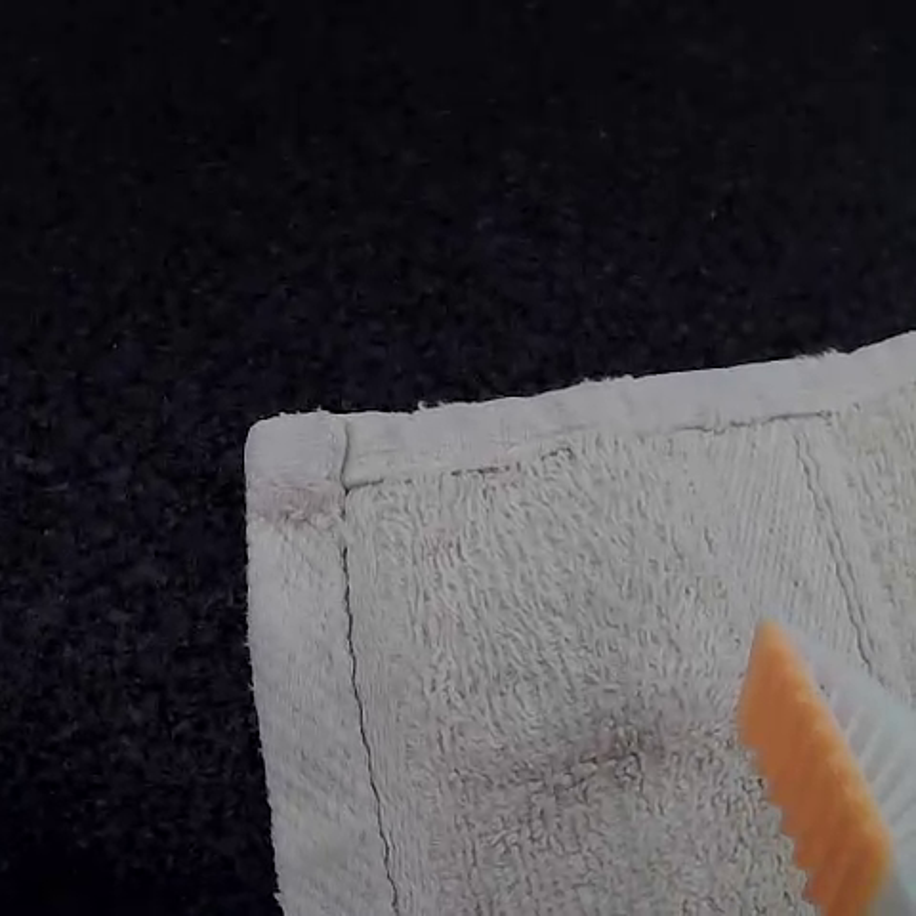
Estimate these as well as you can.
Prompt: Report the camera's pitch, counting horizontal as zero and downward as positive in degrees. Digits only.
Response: 64

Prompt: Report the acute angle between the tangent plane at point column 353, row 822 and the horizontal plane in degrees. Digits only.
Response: 0

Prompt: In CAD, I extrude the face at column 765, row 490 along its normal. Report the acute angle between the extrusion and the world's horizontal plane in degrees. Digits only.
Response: 90

